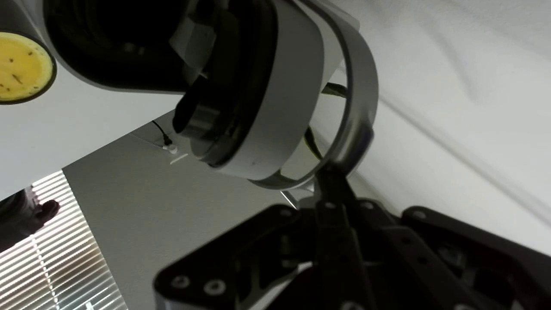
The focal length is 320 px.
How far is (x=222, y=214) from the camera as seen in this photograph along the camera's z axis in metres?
1.027

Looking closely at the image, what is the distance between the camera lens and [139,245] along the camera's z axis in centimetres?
98.0

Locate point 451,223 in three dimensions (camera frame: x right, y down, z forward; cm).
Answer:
(6.4, 2.4, 11.5)

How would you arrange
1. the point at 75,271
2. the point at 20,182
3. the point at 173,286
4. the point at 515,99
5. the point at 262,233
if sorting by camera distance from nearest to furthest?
the point at 173,286 < the point at 262,233 < the point at 515,99 < the point at 20,182 < the point at 75,271

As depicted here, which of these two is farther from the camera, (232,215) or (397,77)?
(232,215)

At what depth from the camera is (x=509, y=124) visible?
53.6 cm

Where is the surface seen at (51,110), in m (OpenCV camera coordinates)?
(-0.354, -0.072, 0.500)

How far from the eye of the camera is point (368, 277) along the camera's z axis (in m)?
0.080

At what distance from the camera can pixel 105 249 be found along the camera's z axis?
971 millimetres

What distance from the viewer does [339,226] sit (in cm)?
10.7

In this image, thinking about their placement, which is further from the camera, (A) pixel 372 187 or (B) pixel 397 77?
(A) pixel 372 187

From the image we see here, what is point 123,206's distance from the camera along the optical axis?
3.337ft

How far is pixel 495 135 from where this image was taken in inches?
22.44

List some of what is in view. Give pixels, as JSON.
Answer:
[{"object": "looped handle", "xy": [366, 81]}, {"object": "brew chamber", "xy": [112, 56]}]

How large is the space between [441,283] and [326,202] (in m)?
0.058

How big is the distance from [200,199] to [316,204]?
3.131ft

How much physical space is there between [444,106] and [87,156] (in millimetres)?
1080

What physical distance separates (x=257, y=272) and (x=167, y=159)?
103.8 centimetres
